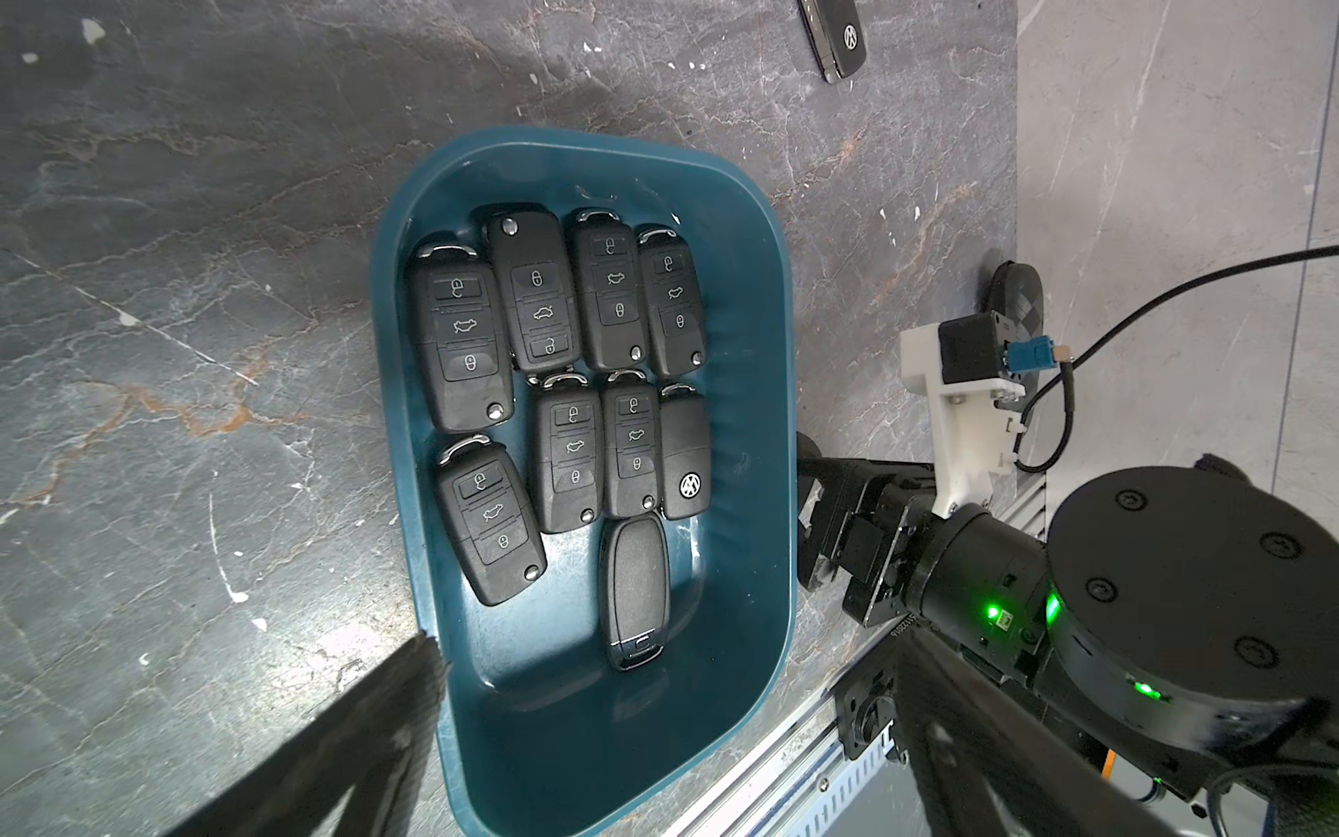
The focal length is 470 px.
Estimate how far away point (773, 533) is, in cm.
24.8
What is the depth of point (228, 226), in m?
0.158
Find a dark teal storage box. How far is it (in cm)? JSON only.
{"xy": [565, 739], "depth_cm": 22.1}
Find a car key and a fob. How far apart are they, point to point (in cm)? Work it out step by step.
Car key: pixel (569, 440), depth: about 21.0 cm
Fob: pixel (481, 492), depth: about 19.4 cm
Gap in the image plane: about 3.8 cm
Depth gap = 21.0 - 19.4 = 1.6 cm
Straight-line distance = sqrt(gap in the image plane^2 + depth gap^2) = sqrt(3.8^2 + 1.6^2) = 4.1 cm
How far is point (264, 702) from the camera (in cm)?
17.8
